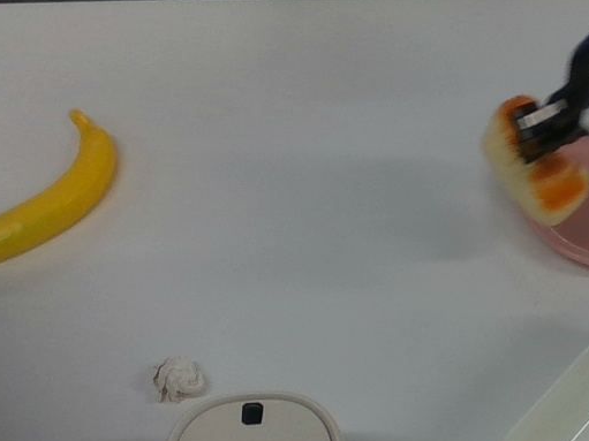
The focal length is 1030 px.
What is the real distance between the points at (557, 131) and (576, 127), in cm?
2.8
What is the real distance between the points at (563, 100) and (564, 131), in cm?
5.3
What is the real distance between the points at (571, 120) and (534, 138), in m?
0.032
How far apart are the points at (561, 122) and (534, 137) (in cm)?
2.4
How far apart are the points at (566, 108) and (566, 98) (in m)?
0.008
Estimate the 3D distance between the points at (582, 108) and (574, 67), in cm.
3.0
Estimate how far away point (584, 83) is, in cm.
73.7
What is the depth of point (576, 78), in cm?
74.5
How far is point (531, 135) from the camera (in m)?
0.778
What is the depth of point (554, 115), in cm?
78.0
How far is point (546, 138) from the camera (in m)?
0.835
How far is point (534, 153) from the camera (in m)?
0.871
